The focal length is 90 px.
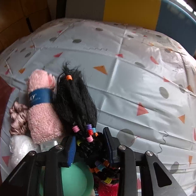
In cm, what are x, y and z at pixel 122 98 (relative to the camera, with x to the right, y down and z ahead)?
(4.4, -0.1, 16.0)

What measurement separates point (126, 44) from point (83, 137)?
32.0 centimetres

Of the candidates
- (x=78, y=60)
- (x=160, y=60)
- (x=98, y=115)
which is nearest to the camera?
(x=98, y=115)

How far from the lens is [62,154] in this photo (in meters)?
0.063

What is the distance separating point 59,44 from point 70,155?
12.16 inches

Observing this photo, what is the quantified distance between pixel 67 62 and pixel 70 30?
22.2cm

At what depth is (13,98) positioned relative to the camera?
0.478ft

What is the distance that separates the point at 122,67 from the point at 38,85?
174 millimetres

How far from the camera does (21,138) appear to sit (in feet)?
0.260

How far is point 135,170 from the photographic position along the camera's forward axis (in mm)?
45

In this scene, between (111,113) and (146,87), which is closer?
(111,113)

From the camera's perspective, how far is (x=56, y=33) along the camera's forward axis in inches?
11.59

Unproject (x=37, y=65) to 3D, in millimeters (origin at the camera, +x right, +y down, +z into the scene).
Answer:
(-154, -88, 195)

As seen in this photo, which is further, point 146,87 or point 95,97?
point 146,87

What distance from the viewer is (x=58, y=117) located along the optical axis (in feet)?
0.348

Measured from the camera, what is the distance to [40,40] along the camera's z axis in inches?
10.74

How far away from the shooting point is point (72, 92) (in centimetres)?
9.7

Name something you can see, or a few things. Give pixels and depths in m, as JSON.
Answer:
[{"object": "black hairpiece", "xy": [75, 102], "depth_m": 0.093}, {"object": "rolled pink towel", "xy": [42, 114], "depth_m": 0.098}]
